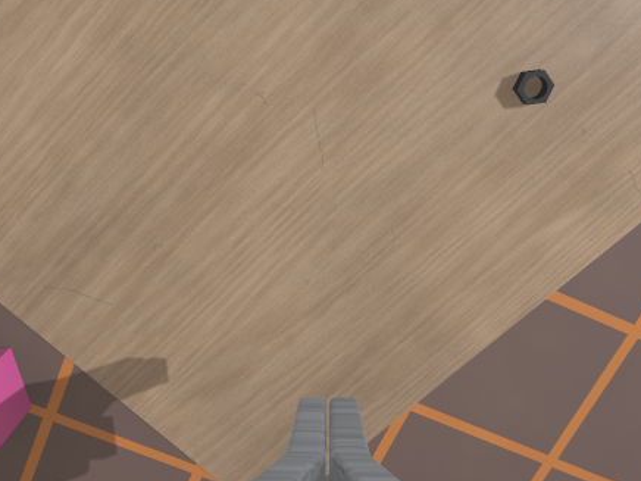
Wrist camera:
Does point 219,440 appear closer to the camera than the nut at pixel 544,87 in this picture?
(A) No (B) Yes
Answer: A
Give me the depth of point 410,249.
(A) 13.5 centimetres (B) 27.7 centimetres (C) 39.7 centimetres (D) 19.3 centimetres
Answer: D
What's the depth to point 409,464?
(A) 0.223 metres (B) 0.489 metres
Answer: A
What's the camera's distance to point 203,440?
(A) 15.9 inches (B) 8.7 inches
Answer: B
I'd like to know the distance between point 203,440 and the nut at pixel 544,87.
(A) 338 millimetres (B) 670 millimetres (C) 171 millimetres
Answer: C
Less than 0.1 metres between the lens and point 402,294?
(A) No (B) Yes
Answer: A
